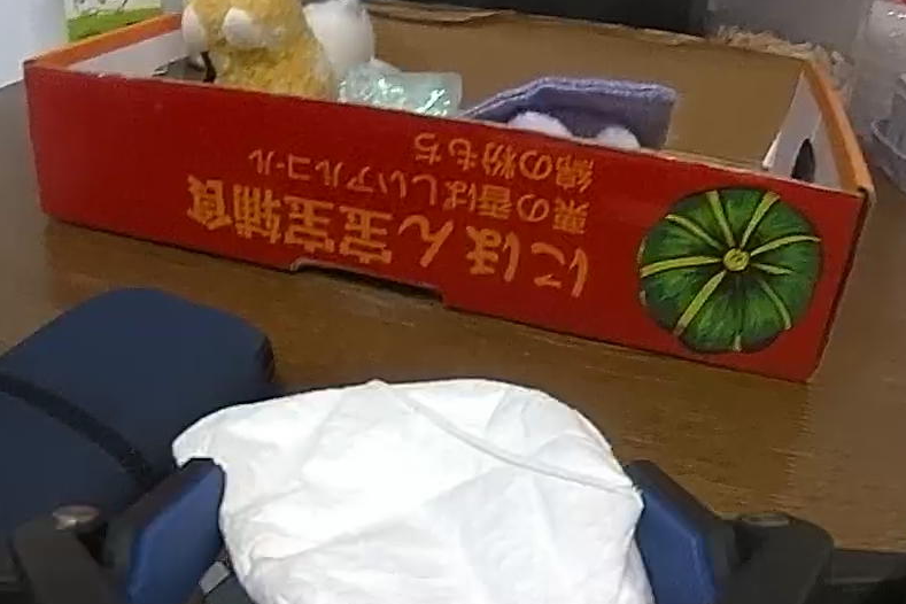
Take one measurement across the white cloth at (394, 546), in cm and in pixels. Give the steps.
Real span: about 5.9 cm
Edges: (229, 553), (633, 536)
Span in pixels = sqrt((633 - 229)^2 + (553 - 536)^2) = 404 px
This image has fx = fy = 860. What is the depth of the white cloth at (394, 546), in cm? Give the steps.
Distance = focal length * real span / span in pixels = 860 * 5.9 / 404 = 12.6 cm
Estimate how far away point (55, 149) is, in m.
0.333
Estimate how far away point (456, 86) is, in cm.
37.4
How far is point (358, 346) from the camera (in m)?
0.278
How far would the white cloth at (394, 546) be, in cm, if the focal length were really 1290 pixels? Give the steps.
Distance = focal length * real span / span in pixels = 1290 * 5.9 / 404 = 18.8 cm
